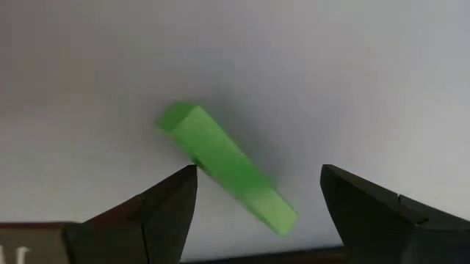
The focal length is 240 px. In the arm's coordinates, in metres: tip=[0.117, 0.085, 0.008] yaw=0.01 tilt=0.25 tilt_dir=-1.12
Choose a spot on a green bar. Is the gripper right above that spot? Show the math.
Green bar: at (223, 168)
Where the gripper would land: (258, 173)
Offset right in the image ~ -0.016 m
Offset up in the image ~ 0.012 m
Image right, in the arm's axes = (cos(yaw), sin(yaw)) = (cos(0.01), sin(0.01)) = (1.000, 0.010)
Image up, in the arm's axes = (-sin(yaw), cos(yaw)) = (-0.010, 1.000)
Move = offset right * image right + offset up * image up = -0.016 * (1.000, 0.010) + 0.012 * (-0.010, 1.000) = (-0.016, 0.012) m
Goal = tip + move = (0.117, 0.085) + (-0.016, 0.012) = (0.101, 0.097) m
Length of the move = sqrt((-0.016)**2 + 0.012**2) = 0.02000 m
Lined up (within 0.02 m)? 0.02000 >= 0.02, so no
